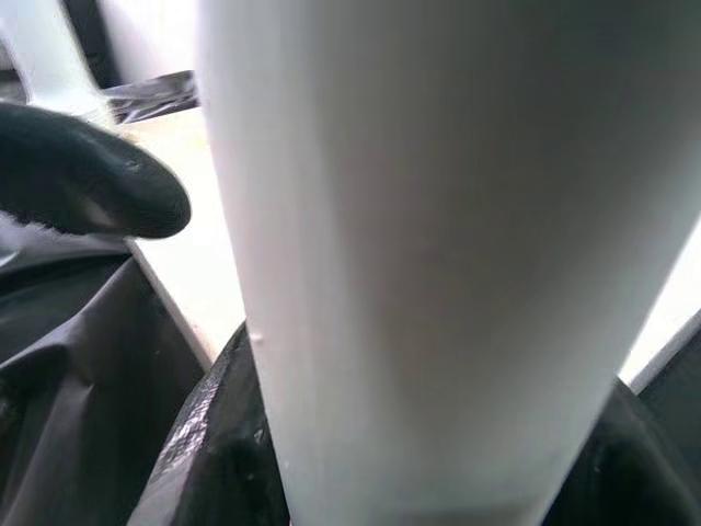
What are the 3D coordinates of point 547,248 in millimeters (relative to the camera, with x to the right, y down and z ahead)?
(21, -1, 48)

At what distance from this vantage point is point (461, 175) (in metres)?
0.045

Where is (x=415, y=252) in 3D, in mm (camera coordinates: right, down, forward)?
(7, -1, 49)

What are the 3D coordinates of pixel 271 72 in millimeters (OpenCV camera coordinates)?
(-8, -19, 46)

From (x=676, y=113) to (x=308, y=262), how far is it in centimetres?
4.1

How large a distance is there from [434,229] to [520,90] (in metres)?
0.016

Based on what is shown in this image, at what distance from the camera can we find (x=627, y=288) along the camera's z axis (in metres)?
0.054

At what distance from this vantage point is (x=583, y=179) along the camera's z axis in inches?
1.80

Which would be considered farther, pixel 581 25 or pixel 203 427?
pixel 203 427

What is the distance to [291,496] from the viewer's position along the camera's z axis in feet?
0.201

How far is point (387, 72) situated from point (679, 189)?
0.035 meters

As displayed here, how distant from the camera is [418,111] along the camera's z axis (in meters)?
0.043

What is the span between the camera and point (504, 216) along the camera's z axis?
0.047 m

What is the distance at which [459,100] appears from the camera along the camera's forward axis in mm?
42

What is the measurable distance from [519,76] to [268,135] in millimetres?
26

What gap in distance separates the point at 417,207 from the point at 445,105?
1.0 cm

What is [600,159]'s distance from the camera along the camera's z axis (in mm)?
45

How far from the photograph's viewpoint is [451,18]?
0.122 ft
